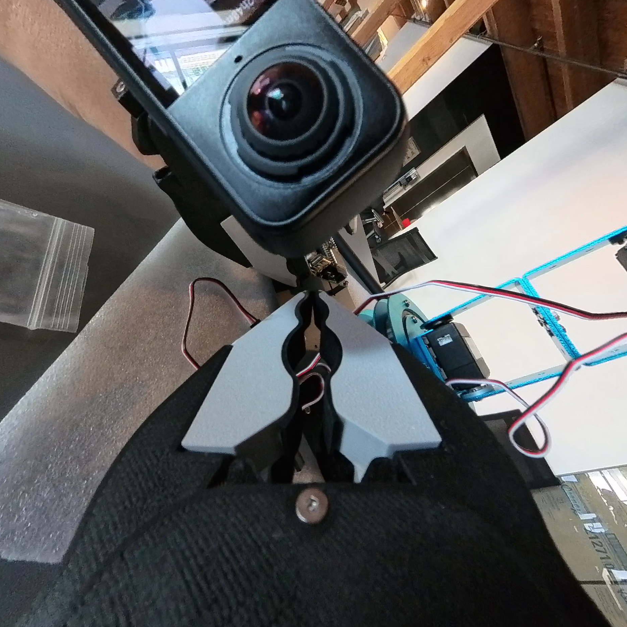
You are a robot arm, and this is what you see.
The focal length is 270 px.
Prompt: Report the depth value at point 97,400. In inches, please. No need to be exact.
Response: 4 in

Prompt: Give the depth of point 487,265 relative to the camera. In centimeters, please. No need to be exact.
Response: 251 cm

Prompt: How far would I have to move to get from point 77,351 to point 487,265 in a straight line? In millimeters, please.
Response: 2982 mm

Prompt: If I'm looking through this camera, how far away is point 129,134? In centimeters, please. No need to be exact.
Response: 14 cm

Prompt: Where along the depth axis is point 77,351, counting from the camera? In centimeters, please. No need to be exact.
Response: 11 cm

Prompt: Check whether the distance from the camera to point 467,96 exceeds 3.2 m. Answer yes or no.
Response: yes

